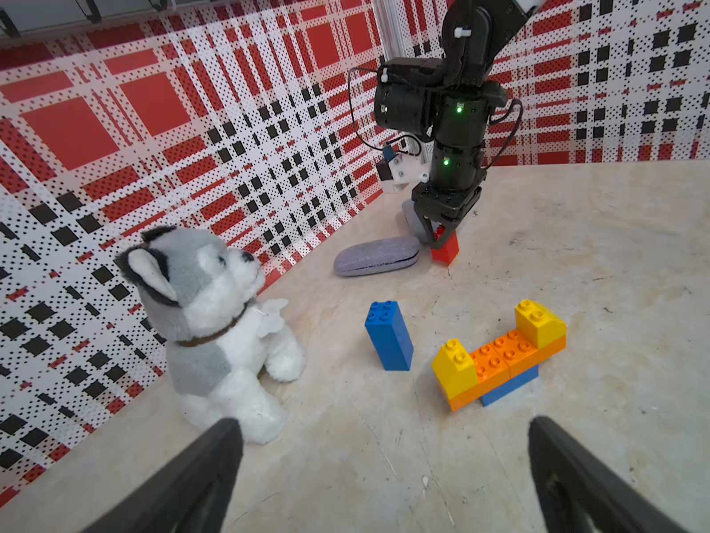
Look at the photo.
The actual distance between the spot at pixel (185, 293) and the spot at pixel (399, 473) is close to 252 mm.
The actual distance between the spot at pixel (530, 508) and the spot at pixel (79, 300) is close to 612 mm.
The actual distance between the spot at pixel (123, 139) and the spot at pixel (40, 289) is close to 225 mm.
